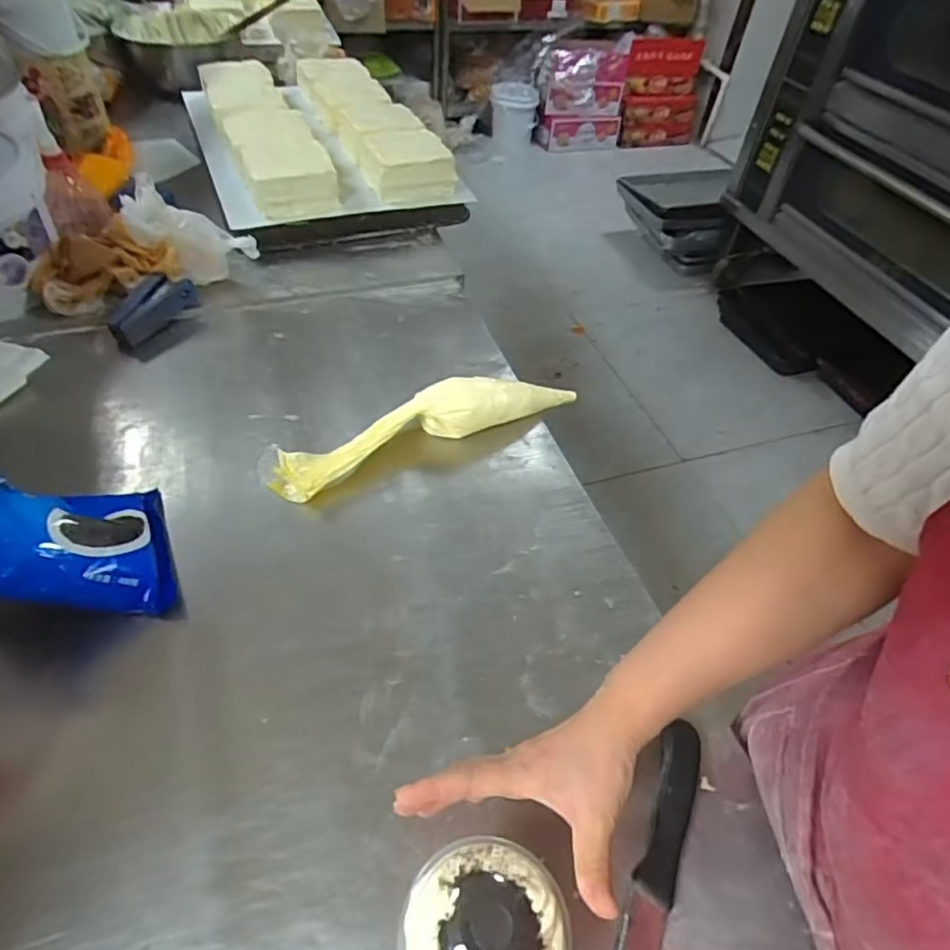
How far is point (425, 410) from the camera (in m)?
0.660
